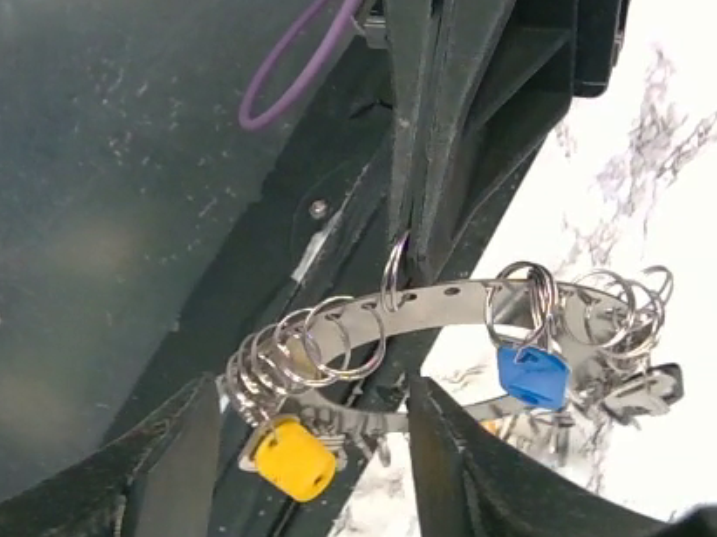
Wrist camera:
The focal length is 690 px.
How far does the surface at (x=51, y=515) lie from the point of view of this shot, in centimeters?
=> 7.7 centimeters
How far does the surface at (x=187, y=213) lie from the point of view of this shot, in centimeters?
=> 46.6 centimeters
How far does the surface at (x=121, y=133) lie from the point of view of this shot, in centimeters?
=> 50.9 centimeters
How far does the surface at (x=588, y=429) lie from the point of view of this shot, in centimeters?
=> 35.7 centimeters
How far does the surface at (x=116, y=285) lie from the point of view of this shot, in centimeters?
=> 45.6 centimeters
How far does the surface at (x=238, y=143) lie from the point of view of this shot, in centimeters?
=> 48.1 centimeters
